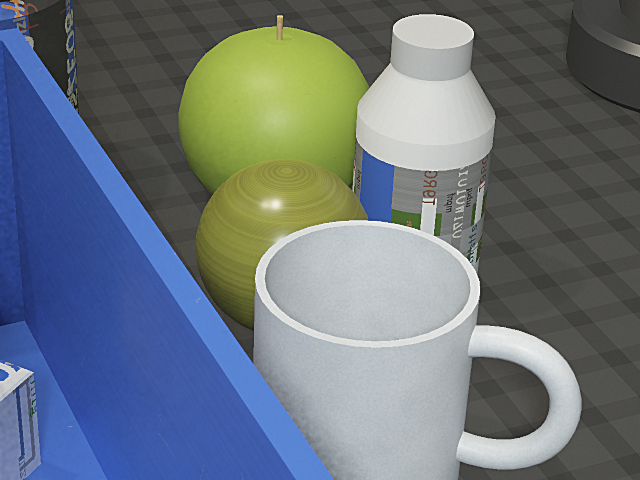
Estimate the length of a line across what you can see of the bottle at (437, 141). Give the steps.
Physical size: about 5.1 cm
Endpoints: (356, 132), (491, 148)
Size in pixels = sqrt((491 - 356)^2 + (148 - 132)^2) = 136 px
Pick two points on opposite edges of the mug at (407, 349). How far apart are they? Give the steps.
Physical size: about 9.4 cm
Endpoints: (254, 349), (554, 349)
Size in pixels = 554 - 254 = 300 px
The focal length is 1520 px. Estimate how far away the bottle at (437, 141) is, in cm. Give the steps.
Distance from the camera = focal length * physical size / size in pixels = 1520 * 5.1 / 136 = 57.0 cm
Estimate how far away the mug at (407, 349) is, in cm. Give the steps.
Distance from the camera = focal length * physical size / size in pixels = 1520 * 9.4 / 300 = 47.6 cm
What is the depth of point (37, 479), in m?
0.503
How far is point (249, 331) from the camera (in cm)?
58.2
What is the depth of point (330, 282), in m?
0.516
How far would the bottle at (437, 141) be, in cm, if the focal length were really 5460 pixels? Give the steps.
Distance from the camera = focal length * physical size / size in pixels = 5460 * 5.1 / 136 = 204.7 cm
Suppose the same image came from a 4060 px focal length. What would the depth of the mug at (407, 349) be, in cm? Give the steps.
Distance from the camera = focal length * physical size / size in pixels = 4060 * 9.4 / 300 = 127.2 cm
